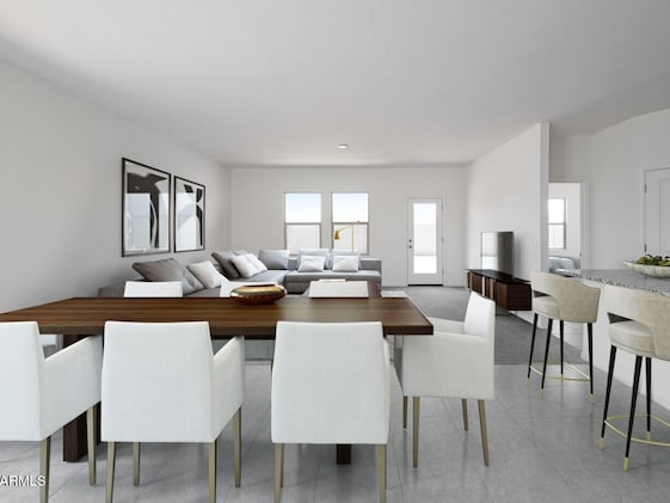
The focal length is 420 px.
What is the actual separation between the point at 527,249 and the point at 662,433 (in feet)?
11.7

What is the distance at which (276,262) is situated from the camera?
27.2ft

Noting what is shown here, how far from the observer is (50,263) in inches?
153

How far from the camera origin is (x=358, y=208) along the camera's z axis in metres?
9.25

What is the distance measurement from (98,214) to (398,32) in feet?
11.7

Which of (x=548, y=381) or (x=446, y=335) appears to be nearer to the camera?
(x=446, y=335)

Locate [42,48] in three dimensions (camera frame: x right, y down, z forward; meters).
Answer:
(-2.19, -1.52, 3.17)

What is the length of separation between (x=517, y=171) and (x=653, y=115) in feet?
5.49

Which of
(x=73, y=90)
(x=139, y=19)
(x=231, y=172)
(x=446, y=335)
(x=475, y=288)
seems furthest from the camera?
(x=231, y=172)

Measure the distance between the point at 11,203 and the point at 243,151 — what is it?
4138mm

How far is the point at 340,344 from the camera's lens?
1.67m

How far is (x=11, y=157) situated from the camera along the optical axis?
3427 mm

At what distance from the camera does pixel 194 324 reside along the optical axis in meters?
1.67

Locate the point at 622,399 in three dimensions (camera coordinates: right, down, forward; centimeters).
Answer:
(206, 106, 295)

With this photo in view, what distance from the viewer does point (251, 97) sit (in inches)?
170

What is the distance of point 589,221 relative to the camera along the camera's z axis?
19.6 feet

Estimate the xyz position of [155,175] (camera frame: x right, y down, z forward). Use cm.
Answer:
(-242, -103, 569)

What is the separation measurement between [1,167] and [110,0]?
1727 millimetres

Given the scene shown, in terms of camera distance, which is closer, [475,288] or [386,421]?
[386,421]

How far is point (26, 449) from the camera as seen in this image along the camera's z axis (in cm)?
236

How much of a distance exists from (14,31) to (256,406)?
10.1 feet

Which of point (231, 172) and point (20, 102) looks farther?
point (231, 172)

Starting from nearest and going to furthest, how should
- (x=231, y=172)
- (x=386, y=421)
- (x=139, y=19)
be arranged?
(x=386, y=421), (x=139, y=19), (x=231, y=172)
